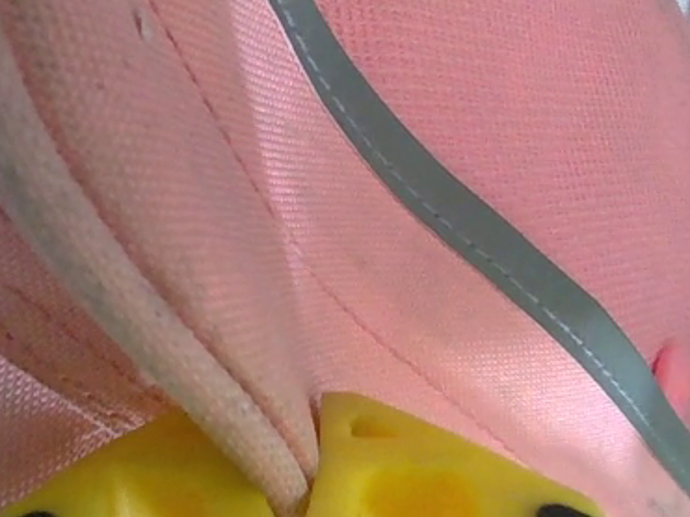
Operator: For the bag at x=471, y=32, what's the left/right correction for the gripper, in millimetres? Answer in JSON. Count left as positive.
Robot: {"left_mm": -32}
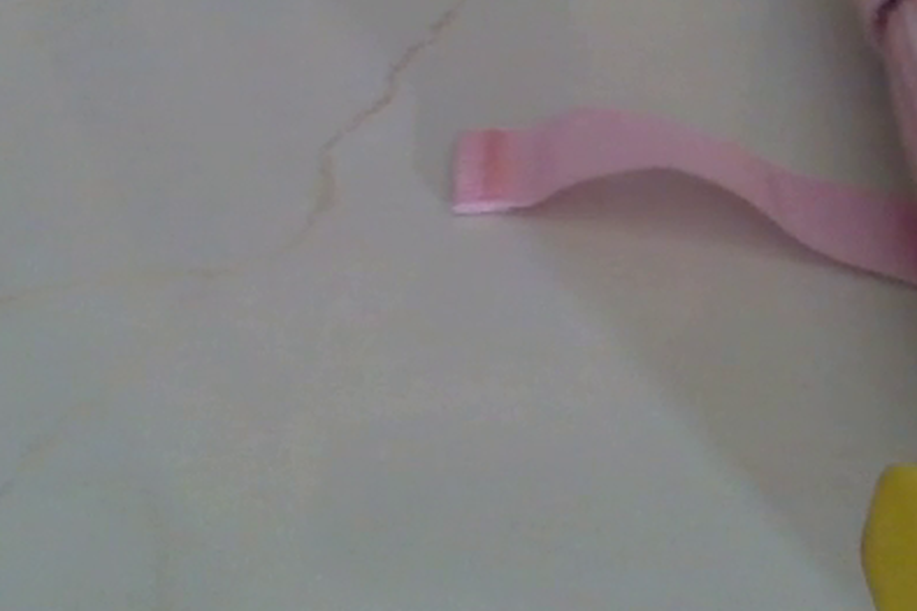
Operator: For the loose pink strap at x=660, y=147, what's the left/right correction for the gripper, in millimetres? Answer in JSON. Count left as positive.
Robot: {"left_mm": -63}
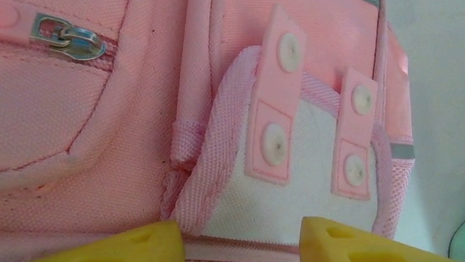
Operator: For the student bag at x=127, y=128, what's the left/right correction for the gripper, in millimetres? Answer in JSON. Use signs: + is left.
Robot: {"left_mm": 30}
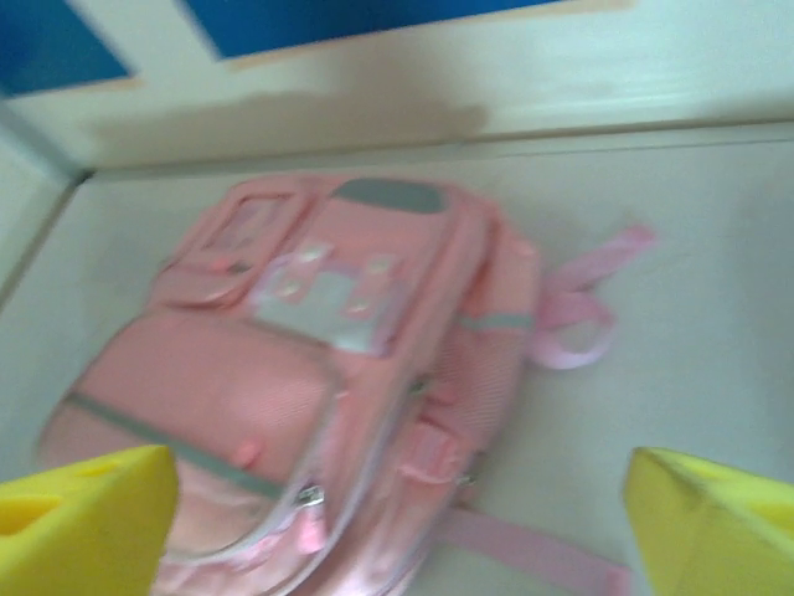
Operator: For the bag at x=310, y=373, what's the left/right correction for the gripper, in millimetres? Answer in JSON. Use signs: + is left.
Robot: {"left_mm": 58}
